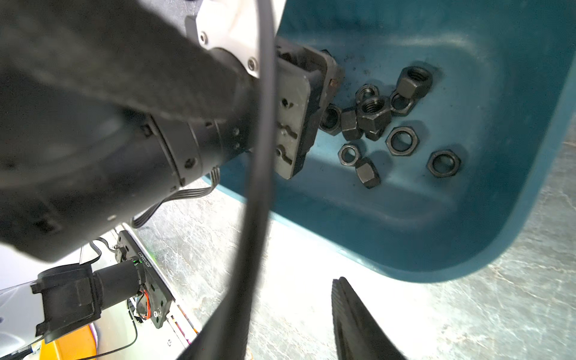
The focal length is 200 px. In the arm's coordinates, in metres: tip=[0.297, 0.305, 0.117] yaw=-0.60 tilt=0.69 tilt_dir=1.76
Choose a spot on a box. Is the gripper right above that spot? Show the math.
Box: at (405, 233)
Going straight down, the gripper lands at: (346, 236)
Error right in the picture ≈ 0.046 m
Error up in the picture ≈ 0.010 m
Picture right, in the arm's axes = (cos(yaw), sin(yaw)) = (cos(-0.60), sin(-0.60)) = (0.825, -0.565)
Picture up, in the arm's axes = (-sin(yaw), cos(yaw)) = (0.565, 0.825)
Move = error right × picture right + error up × picture up = 0.046 × (0.825, -0.565) + 0.010 × (0.565, 0.825) = (0.044, -0.018) m
Goal = tip + move = (0.297, 0.305) + (0.044, -0.018) = (0.341, 0.287) m
Distance to move = √(0.044² + (-0.018)²) = 0.048 m
Lined up (within 0.02 m)? 0.048 ≥ 0.02, so no
